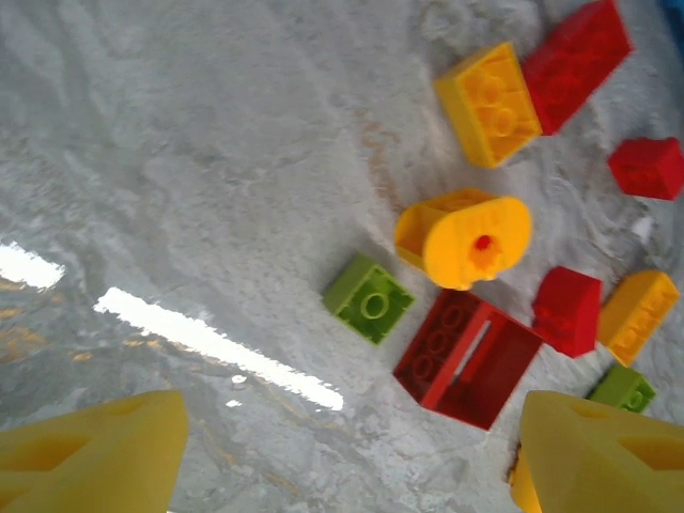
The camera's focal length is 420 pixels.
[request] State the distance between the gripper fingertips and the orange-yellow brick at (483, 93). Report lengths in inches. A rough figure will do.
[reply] 6
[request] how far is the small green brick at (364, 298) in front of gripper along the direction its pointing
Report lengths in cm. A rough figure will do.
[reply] 10
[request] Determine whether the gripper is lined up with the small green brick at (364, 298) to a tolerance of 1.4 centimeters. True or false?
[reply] False.
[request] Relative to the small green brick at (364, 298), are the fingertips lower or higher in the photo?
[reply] Lower.
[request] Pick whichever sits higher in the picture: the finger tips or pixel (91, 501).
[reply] The finger tips.
